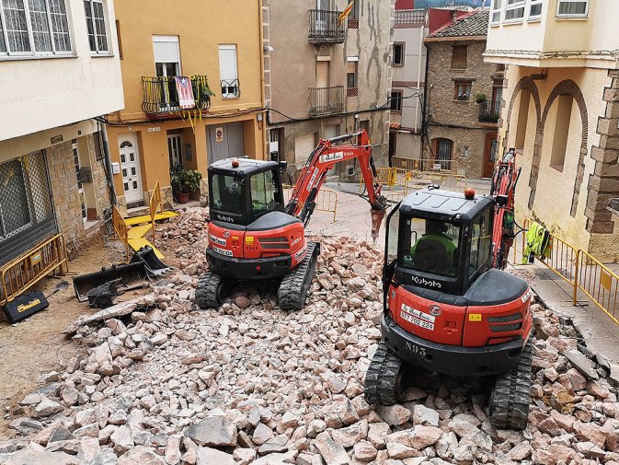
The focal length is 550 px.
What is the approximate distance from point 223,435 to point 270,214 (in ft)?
15.6

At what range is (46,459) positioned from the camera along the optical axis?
5676mm

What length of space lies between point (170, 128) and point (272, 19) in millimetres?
6221

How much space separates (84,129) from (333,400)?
9.49 metres

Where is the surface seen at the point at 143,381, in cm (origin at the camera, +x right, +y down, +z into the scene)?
(-222, 199, 749)

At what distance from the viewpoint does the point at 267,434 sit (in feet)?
20.5

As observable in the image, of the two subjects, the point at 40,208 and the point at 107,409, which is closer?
the point at 107,409

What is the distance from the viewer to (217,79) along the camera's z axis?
18506mm

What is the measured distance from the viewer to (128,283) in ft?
36.0

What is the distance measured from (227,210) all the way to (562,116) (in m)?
8.31

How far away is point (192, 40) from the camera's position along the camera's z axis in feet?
57.4

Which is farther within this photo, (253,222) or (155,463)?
(253,222)

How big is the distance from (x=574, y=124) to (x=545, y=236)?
3.37 m

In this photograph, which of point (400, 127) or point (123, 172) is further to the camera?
point (400, 127)

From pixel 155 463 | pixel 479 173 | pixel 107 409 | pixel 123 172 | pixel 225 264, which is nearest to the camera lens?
pixel 155 463

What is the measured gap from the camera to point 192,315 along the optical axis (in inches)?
377

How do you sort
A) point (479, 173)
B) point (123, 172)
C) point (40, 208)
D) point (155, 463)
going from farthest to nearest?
1. point (479, 173)
2. point (123, 172)
3. point (40, 208)
4. point (155, 463)

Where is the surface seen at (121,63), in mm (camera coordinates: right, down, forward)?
(-5342, -4799, 15982)

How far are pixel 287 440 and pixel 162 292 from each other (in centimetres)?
499

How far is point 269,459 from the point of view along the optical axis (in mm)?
5822

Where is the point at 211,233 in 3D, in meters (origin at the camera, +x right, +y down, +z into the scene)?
(-1.75, 0.02, 9.94)

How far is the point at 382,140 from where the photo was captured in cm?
2770

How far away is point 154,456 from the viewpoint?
5.69 metres
